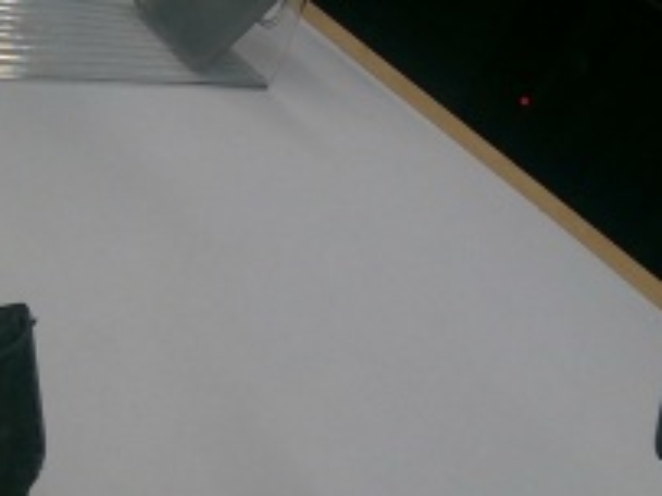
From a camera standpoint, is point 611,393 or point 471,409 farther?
point 611,393

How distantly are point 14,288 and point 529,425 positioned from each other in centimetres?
20.3

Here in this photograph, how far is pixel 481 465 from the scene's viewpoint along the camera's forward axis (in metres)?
0.26

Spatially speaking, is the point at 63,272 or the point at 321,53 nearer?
the point at 63,272

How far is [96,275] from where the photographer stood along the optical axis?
0.818ft

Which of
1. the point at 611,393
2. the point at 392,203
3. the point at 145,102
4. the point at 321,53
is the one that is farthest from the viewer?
the point at 321,53

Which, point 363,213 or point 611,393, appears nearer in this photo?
point 611,393

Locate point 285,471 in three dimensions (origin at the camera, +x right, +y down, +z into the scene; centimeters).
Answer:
(-1.4, 7.0, 21.7)

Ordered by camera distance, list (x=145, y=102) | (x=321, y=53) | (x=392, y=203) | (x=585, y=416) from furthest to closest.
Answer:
(x=321, y=53) → (x=392, y=203) → (x=145, y=102) → (x=585, y=416)

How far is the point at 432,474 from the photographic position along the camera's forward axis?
0.799 feet

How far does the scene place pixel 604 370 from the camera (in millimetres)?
350

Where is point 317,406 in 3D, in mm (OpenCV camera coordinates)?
(-5, 55, 245)

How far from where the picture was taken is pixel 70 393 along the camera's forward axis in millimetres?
206

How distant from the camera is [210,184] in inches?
12.95

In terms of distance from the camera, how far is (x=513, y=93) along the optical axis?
5.273 feet

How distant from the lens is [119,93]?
0.36 m

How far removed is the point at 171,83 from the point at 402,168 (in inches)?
5.66

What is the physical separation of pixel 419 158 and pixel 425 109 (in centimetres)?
15.1

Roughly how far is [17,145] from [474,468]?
22.1 centimetres

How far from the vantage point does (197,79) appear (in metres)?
0.40

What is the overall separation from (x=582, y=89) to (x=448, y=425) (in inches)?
58.62

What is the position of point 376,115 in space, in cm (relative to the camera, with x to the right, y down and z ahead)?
(3.0, -8.7, 48.1)

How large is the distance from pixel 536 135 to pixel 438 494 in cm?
151.7
